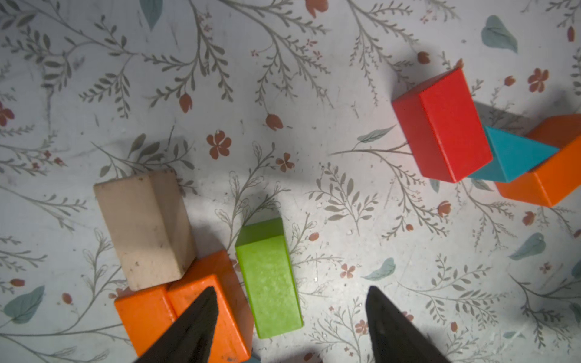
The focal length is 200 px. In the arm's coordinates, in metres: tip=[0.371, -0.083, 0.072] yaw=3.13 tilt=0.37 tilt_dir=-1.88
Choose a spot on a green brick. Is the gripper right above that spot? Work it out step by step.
Green brick: pixel (267, 276)
Going straight down, the gripper lands at: (285, 266)
Offset right in the image ≈ -0.011 m
Offset up in the image ≈ -0.005 m
Image right, in the arm's axes = (cos(yaw), sin(yaw)) = (cos(3.13), sin(3.13)) = (-1.000, 0.012)
Image up, in the arm's axes = (-sin(yaw), cos(yaw)) = (-0.012, -1.000)
Move = offset right × image right + offset up × image up = -0.011 × (-1.000, 0.012) + (-0.005) × (-0.012, -1.000) = (0.011, 0.005) m
Target = tip + move = (0.371, -0.083) + (0.011, 0.005) = (0.382, -0.078) m
Distance to move = √(0.011² + 0.005²) = 0.012 m
Lined up (within 0.02 m)? 0.012 < 0.02, so yes
